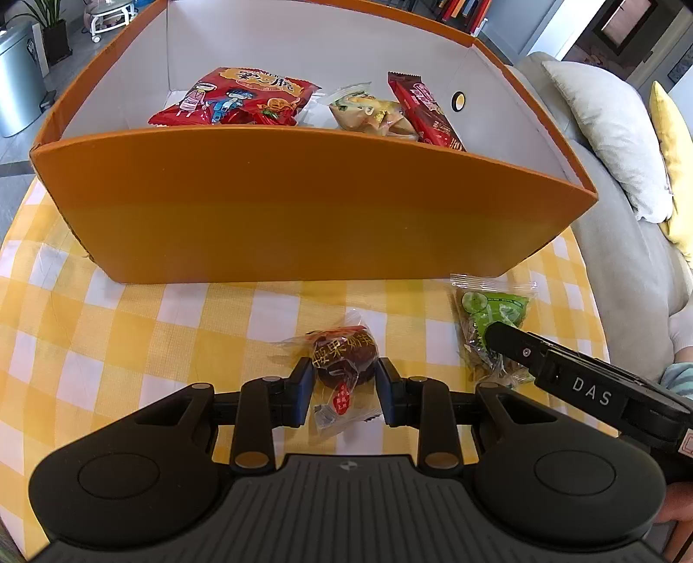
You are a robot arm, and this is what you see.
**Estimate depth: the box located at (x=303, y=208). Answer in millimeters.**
134

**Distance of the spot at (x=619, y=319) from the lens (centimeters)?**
37

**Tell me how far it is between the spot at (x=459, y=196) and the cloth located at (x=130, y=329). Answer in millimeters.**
192

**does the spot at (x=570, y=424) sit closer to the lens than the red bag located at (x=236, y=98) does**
yep

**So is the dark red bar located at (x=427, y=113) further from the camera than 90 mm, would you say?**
yep

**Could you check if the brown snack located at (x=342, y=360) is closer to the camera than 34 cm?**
yep

